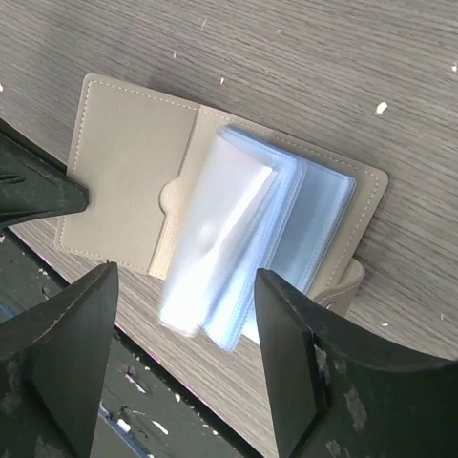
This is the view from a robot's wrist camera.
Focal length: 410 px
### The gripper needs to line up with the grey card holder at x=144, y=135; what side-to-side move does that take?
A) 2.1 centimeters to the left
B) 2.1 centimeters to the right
A

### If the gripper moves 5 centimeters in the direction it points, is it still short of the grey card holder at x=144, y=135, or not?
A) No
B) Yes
B

